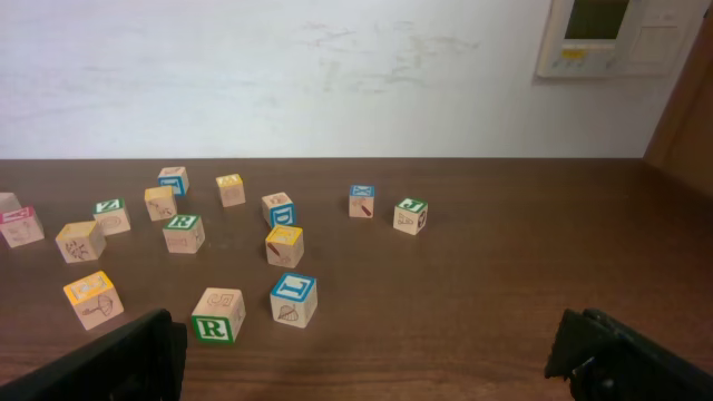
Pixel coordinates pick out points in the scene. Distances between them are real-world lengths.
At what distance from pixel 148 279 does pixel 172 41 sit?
14.27 inches

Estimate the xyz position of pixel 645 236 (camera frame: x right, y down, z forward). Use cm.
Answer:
(35.6, 4.6, 43.6)

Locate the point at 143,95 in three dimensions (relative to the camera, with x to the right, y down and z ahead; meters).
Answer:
(-0.331, -0.164, 0.566)

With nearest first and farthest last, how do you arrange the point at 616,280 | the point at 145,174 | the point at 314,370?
the point at 314,370, the point at 616,280, the point at 145,174

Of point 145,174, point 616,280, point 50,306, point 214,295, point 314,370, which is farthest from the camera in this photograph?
point 145,174

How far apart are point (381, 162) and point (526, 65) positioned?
275 mm

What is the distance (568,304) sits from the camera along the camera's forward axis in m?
0.34

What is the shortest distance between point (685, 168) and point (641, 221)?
0.21m

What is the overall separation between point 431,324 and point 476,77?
0.42 meters

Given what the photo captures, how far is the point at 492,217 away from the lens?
46.9 cm

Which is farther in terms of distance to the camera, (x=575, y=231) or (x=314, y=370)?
(x=575, y=231)

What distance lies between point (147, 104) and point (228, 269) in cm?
36.1

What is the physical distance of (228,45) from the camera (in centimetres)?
53.6

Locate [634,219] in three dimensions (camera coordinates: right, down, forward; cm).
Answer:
(36.8, 2.7, 46.9)

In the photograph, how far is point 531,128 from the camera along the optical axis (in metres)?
0.62

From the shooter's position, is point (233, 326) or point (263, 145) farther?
point (263, 145)

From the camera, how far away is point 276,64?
55.3cm

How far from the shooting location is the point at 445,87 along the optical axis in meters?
0.58

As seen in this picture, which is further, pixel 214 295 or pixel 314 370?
pixel 214 295

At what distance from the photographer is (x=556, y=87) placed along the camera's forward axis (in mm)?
588

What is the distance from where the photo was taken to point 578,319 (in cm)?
8.1

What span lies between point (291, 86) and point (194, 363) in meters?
0.42

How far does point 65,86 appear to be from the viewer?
0.55 meters
